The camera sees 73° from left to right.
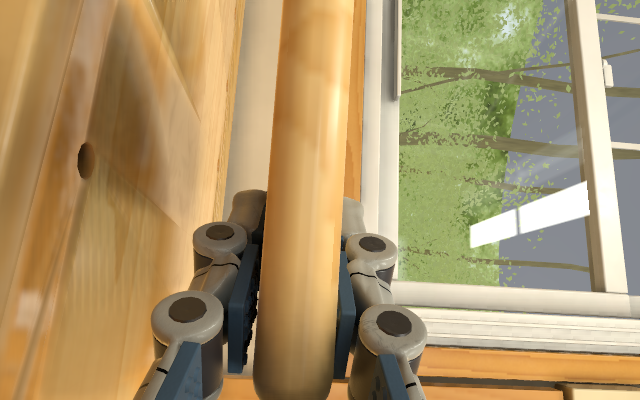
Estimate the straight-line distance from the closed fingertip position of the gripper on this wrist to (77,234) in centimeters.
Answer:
9.7

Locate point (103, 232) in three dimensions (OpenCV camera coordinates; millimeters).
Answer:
(-100, 15, 200)

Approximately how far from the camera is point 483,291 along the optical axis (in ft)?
2.215

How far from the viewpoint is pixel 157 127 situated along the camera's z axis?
270 millimetres

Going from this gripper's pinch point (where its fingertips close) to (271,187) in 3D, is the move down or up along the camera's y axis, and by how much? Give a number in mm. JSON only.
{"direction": "up", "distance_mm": 19}

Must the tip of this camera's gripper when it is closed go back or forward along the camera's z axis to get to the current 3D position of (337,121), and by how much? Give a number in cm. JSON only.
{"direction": "back", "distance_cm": 4.0}

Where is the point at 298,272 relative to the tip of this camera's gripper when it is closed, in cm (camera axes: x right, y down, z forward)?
(0.3, 0.0, -4.8)

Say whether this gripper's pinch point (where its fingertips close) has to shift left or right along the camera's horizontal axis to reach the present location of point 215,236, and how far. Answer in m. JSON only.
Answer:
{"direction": "left", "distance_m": 0.021}

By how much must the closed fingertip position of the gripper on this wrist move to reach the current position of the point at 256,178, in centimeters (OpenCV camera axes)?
(-8.7, -4.8, 50.3)

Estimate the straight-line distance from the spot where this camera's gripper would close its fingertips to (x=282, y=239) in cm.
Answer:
4.7

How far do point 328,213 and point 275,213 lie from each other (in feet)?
0.038

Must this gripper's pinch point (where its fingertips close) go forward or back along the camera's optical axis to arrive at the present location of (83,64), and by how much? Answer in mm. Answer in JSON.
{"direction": "forward", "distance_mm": 30}

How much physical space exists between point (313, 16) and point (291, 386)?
0.081 metres

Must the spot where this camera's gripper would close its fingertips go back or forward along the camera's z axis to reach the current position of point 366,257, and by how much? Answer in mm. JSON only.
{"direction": "back", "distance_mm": 22}

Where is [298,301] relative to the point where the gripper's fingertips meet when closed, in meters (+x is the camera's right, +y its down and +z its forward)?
(0.003, 0.006, -0.048)

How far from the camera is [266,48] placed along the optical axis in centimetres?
69.3

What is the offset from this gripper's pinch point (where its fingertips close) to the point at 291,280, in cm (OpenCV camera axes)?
(0.2, 0.1, -4.8)

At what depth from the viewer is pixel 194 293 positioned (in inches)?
3.81

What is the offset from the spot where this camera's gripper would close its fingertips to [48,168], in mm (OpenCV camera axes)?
(-86, -27, 11)

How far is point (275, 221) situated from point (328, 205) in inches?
0.48
